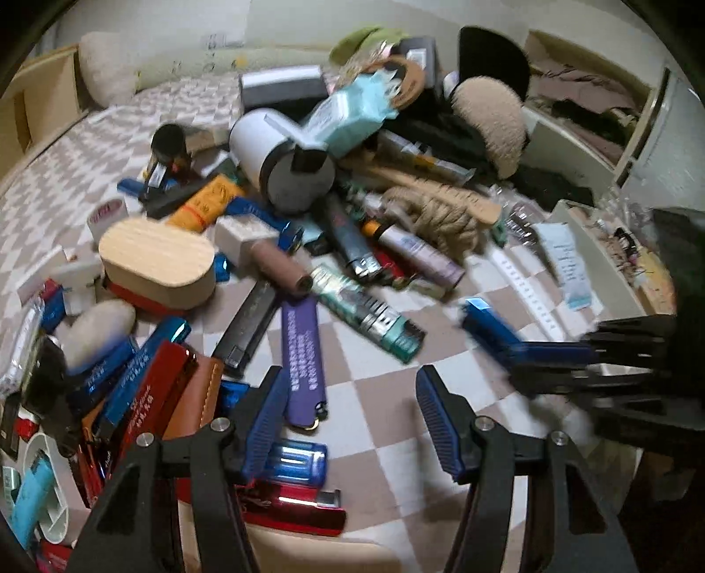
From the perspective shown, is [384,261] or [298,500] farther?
[384,261]

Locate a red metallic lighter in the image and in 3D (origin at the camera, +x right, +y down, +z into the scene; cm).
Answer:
(290, 506), at (-2.5, 8.6, 8.8)

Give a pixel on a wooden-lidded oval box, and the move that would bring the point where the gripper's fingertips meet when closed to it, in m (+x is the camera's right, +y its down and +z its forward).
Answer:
[159,264], offset (-0.108, -0.057, -0.005)

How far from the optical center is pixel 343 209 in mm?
195

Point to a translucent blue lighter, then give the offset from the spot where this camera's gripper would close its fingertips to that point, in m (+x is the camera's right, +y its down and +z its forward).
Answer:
(292, 462), offset (-0.025, 0.035, -0.028)

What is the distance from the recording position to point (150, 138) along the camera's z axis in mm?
286

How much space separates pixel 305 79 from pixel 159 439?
1.064ft

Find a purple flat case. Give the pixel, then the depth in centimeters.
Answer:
[302,357], 13.5 centimeters

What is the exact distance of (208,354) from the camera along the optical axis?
13.6 centimetres

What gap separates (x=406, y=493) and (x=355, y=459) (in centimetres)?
3.1

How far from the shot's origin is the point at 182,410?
0.306ft

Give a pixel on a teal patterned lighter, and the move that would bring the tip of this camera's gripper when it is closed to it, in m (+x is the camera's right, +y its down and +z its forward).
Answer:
(370, 310), offset (0.012, -0.030, 0.027)

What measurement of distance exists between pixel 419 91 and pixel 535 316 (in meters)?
0.245

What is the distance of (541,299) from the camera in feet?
0.637

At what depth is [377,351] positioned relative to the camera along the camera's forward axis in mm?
151

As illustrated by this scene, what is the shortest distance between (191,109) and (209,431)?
0.599 metres

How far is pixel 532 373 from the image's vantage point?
0.130 metres

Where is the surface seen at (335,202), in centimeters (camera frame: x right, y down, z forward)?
(-1.1, -7.7, 19.8)

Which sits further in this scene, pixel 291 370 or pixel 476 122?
pixel 476 122

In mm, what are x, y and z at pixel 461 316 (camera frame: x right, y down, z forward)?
(76, 10, 172)

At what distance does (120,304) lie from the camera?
125mm
